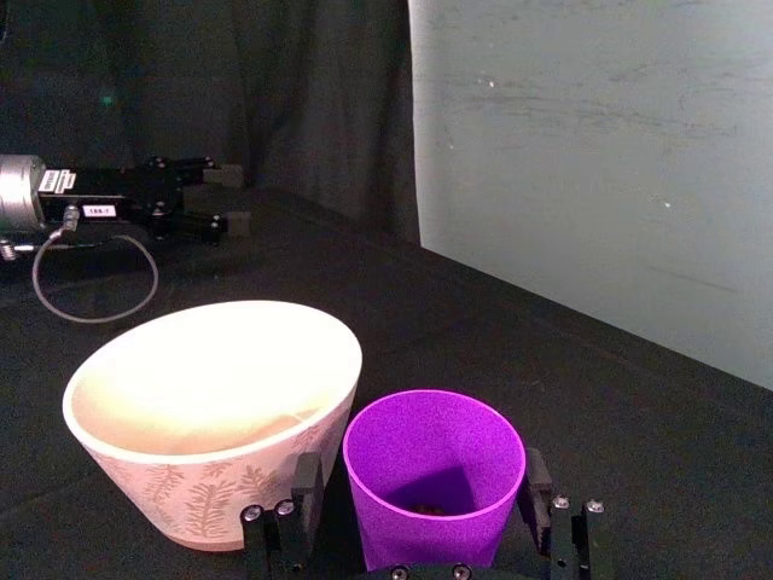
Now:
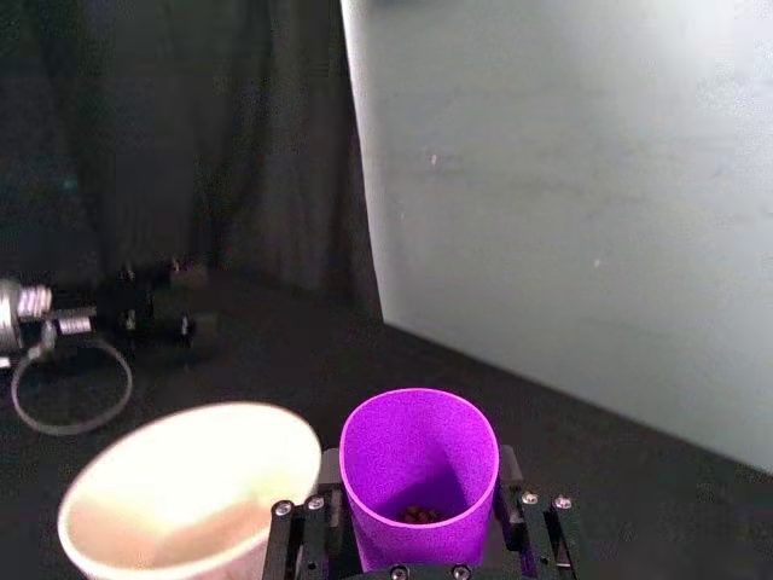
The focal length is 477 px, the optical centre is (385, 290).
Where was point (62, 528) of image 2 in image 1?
[64, 401]
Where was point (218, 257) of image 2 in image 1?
[254, 178]
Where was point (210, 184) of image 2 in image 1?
[250, 97]
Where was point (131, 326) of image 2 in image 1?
[158, 216]
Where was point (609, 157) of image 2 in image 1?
[699, 81]
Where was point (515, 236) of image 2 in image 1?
[574, 172]
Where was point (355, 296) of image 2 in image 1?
[394, 229]
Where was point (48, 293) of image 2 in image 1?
[73, 173]
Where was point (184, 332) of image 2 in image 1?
[214, 225]
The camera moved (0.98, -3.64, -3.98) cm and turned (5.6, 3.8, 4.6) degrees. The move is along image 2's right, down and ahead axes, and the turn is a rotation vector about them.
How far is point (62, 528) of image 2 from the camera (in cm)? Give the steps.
Match in image 1: (64, 401)
Lens distortion: small
With the camera's turn undone = (64, 401) rotated by (-5.6, -3.8, -4.6) degrees = (17, 488)
Disparity in x = 17 - 62 = -45 px
Pixels from centre = 17 - 385 = -368 px
Depth = (focal length * move right - pixels from centre * move ahead) / disparity = (477 * 0.98 - (-368) * (-3.98)) / (-45) = (467.46 - 1464.64) / (-45) = -997.18 / (-45) = 22.2 cm
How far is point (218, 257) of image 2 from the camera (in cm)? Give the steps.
Match in image 1: (254, 178)
Lens distortion: small
With the camera's turn undone = (254, 178) rotated by (-5.6, -3.8, -4.6) degrees = (215, 236)
Disparity in y = 236 - 257 = -21 px
Pixels from centre = 236 - 290 = -54 px
Depth = (focal length * move down - pixels from centre * move ahead) / disparity = (477 * (-3.64) - (-54) * (-3.98)) / (-21) = (-1736.28 - 214.92) / (-21) = -1951.2 / (-21) = 92.9 cm
